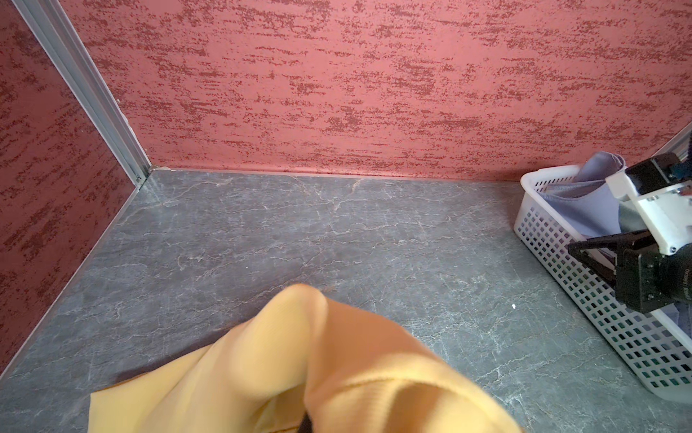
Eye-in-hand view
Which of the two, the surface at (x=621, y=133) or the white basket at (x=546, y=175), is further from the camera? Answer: The surface at (x=621, y=133)
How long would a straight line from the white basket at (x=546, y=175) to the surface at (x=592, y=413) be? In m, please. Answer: Approx. 0.332 meters
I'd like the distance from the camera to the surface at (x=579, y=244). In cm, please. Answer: Approx. 33.8 centimeters
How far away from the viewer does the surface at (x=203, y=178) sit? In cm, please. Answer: Approx. 50.7 centimeters
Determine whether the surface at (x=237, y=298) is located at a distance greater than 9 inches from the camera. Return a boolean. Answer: True
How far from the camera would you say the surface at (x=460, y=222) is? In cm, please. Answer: Approx. 49.1 centimeters
